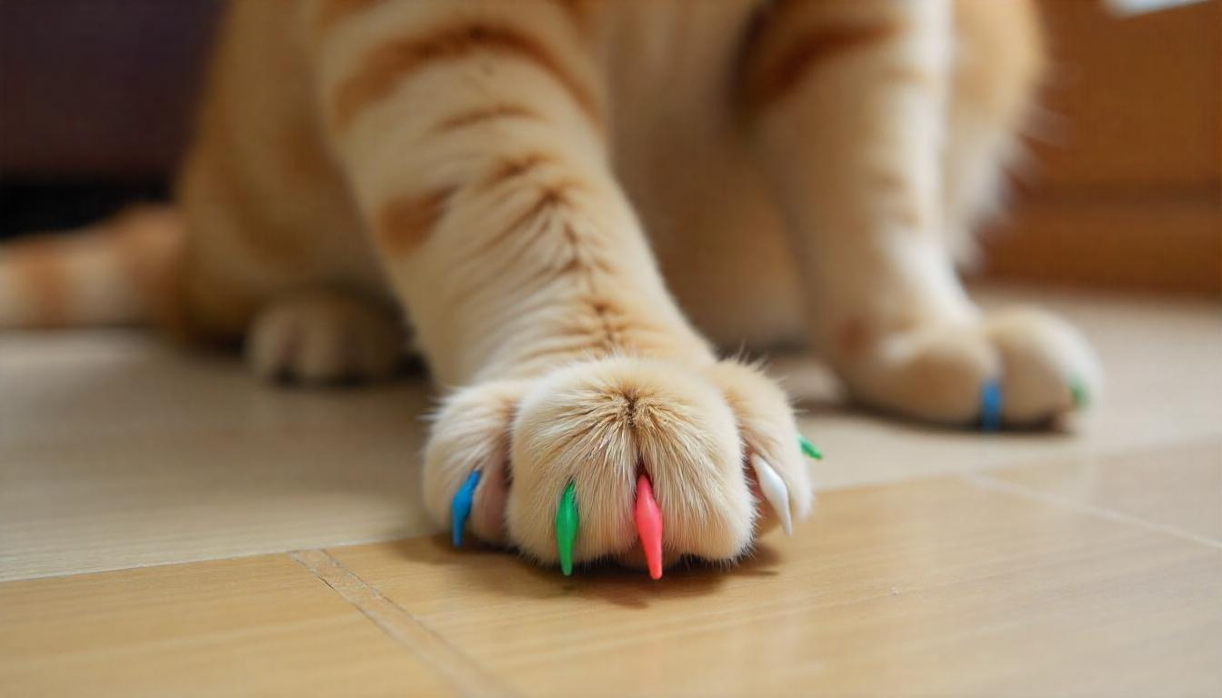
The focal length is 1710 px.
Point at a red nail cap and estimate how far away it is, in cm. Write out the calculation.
Pixel: (649, 526)
Edge pixels: (642, 473), (656, 578)
Size in pixels = √((656 - 642)² + (578 - 473)²) = 106 px
True size ≈ 1.1 cm
Depth = focal length · true size / size in pixels = 1710 · 1.1 / 106 = 17.7 cm
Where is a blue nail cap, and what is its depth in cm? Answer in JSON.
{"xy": [462, 507], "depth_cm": 18.5}
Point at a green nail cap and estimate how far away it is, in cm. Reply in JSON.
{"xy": [565, 528], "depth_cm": 17.3}
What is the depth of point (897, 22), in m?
0.27
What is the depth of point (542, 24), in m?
0.23
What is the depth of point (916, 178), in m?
0.27
